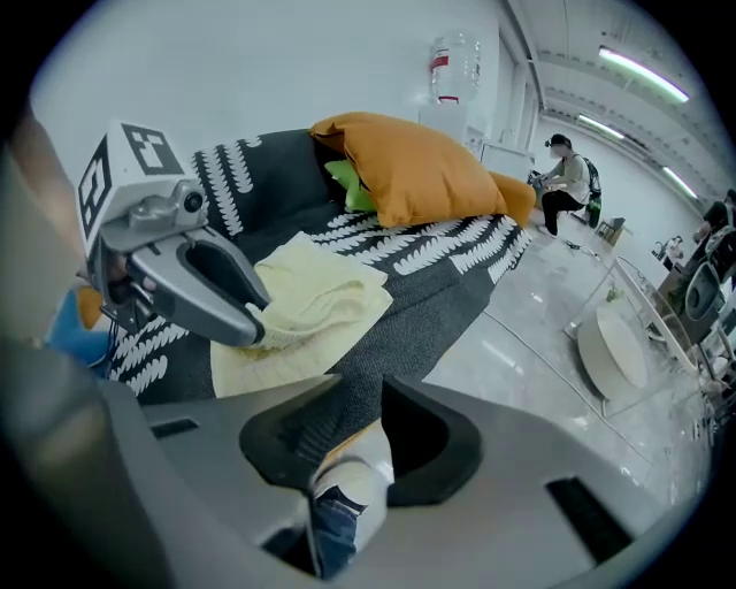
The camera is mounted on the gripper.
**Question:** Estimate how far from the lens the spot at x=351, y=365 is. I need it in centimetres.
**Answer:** 19.6 centimetres

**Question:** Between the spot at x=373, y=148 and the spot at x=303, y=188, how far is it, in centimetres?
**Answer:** 33.8 centimetres

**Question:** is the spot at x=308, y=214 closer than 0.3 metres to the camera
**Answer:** no

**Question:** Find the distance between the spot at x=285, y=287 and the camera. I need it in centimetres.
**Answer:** 24.0 centimetres

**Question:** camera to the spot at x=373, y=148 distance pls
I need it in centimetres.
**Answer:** 26.6 centimetres

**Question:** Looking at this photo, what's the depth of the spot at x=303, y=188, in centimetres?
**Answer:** 50.7 centimetres

